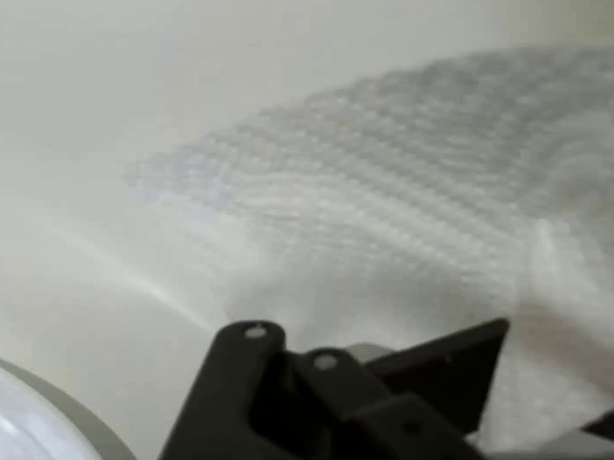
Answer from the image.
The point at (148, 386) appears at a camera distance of 231 millimetres.
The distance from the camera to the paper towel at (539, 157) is 169 millimetres.
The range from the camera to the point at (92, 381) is 235 millimetres.
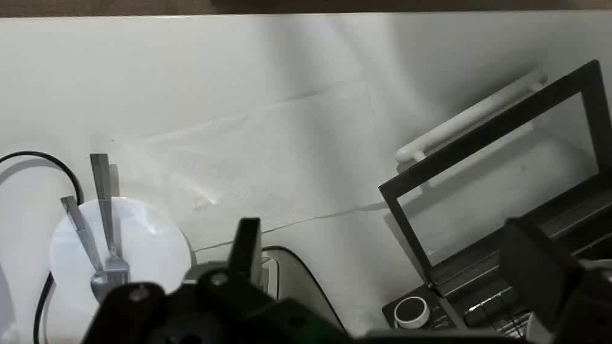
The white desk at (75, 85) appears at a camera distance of 509 millimetres.
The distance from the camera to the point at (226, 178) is 550 millimetres.
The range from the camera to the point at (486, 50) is 536 millimetres.
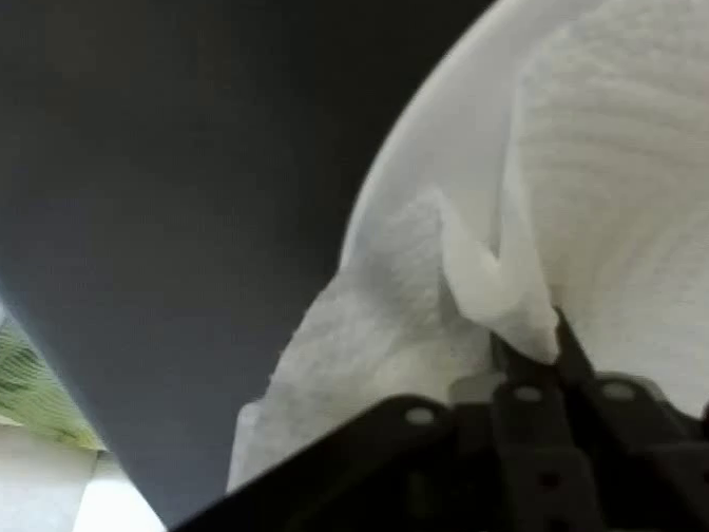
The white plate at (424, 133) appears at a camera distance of 140 millimetres.
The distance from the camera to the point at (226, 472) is 213 millimetres.
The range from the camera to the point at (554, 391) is 128 millimetres.
